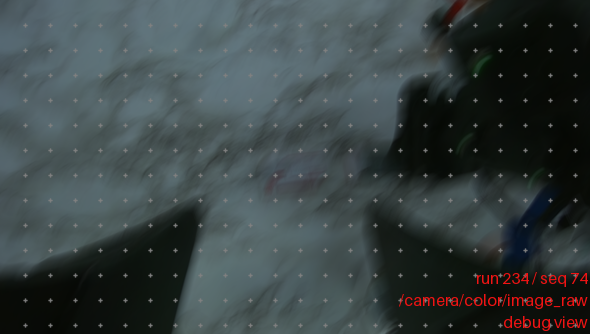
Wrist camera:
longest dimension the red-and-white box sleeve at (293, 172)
6.7 cm

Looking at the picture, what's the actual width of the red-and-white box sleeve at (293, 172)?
3.7 cm

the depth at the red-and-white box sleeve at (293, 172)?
35.0 cm

